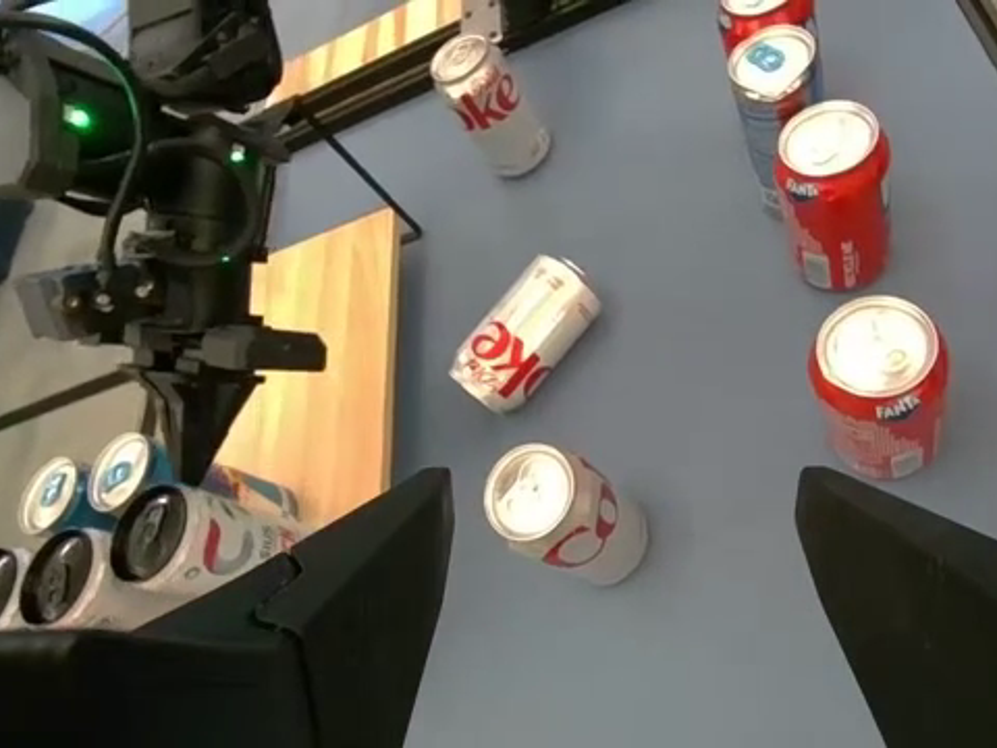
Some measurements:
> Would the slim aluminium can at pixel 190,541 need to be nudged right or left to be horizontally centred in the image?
right
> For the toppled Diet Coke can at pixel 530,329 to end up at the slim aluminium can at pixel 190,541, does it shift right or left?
left
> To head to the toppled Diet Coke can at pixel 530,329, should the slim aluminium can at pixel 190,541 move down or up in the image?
up
